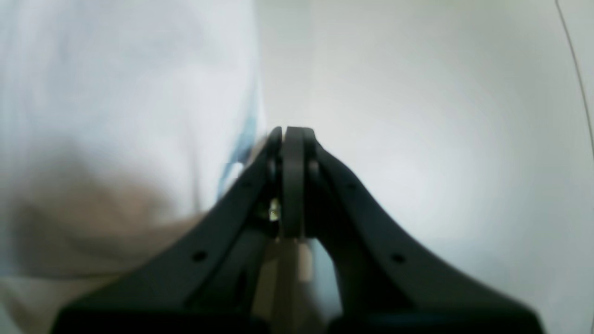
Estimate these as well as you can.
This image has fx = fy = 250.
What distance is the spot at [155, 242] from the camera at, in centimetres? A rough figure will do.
about 11 cm
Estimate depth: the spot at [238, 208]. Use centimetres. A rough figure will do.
about 7 cm
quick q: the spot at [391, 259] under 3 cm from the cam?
no
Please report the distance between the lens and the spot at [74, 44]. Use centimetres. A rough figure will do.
about 12 cm
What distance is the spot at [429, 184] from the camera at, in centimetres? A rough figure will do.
about 13 cm
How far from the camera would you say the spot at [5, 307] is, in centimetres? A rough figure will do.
about 11 cm
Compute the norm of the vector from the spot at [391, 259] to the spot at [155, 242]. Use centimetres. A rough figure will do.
about 10 cm
